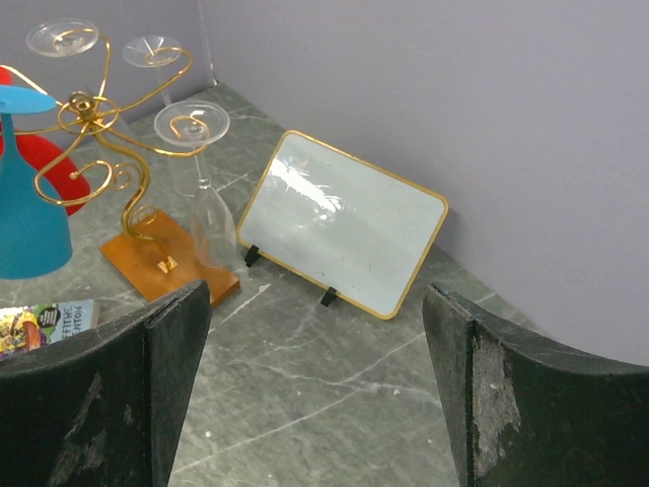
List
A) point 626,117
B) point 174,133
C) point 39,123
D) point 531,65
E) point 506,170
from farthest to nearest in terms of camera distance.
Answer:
point 39,123 > point 506,170 > point 531,65 > point 626,117 > point 174,133

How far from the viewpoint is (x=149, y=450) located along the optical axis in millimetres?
97

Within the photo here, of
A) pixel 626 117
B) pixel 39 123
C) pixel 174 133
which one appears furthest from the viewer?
pixel 39 123

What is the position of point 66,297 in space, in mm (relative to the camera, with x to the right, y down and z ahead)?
(-416, 89, 618)

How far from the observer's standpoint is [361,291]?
62.6 centimetres

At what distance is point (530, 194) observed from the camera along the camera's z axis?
0.53 metres

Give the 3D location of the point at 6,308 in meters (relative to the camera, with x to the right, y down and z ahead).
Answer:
(-0.477, 0.100, 0.578)

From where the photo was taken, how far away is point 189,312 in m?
0.12

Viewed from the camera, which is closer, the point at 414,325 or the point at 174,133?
the point at 174,133

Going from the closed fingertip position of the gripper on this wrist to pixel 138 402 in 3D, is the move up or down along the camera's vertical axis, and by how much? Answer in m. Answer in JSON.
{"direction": "down", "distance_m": 0.020}

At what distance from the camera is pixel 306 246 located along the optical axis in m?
0.65

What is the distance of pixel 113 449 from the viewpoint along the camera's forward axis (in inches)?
3.16

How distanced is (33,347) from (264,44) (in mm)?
640

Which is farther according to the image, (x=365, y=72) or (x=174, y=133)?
(x=365, y=72)

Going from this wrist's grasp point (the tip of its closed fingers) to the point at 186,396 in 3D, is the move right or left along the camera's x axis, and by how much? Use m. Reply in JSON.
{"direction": "left", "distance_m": 0.042}

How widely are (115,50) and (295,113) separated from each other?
37.0 cm

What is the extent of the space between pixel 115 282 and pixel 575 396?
69.8 cm

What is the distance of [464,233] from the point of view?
26.16 inches

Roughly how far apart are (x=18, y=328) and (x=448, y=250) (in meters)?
0.68

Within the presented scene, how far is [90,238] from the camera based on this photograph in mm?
682

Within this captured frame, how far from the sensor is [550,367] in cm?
6.9

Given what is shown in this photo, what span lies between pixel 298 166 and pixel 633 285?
1.633 ft

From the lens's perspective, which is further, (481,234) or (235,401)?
(481,234)

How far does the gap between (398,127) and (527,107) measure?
212mm

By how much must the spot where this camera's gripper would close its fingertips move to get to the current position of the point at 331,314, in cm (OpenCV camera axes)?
(0.1, 10.0, 48.9)

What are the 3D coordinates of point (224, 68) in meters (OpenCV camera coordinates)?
(-0.251, -0.401, 0.925)

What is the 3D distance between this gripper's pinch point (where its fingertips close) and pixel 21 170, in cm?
36.5
